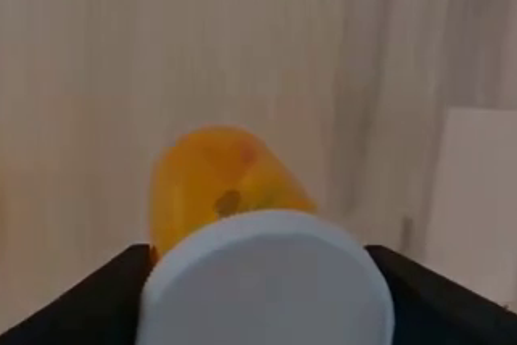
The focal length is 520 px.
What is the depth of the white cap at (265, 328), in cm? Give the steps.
Actual size ≈ 4.2 cm
Endpoints: (139, 328), (392, 328)
Size in the image = 392 - 139 = 253 px
Distance = focal length * actual size / size in the image = 520 * 4.2 / 253 = 8.6 cm
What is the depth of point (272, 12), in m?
0.180
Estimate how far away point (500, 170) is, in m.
0.229
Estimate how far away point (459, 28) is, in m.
0.216
